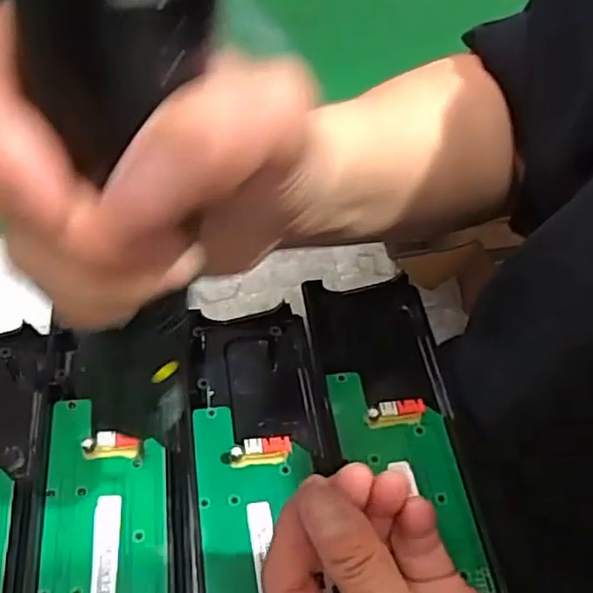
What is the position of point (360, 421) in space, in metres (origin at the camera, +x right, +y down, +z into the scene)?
(0.028, 0.063, 0.317)

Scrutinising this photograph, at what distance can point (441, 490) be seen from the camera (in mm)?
298

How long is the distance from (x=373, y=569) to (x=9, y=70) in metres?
0.16

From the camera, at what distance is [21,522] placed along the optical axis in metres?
0.27

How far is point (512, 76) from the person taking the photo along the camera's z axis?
0.31 meters

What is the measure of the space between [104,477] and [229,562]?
7.0 centimetres

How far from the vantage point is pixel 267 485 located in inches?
11.44

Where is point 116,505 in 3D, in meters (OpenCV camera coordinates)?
(-0.084, 0.097, 0.276)

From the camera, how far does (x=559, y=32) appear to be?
0.28m

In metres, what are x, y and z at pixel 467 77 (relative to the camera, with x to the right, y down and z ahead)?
(0.074, -0.098, 0.305)

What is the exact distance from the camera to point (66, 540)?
0.866 feet

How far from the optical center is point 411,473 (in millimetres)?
302

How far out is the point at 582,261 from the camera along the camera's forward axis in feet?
0.73

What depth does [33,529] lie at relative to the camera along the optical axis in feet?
0.87
